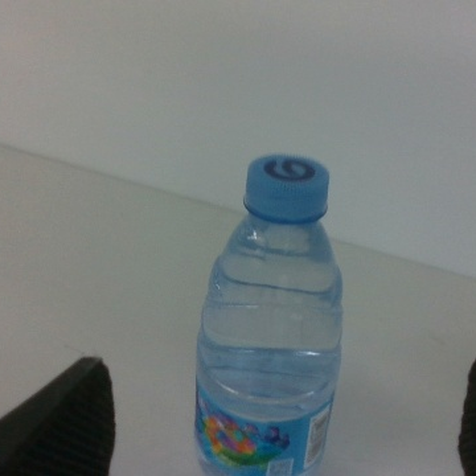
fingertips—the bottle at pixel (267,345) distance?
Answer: 13.1 centimetres
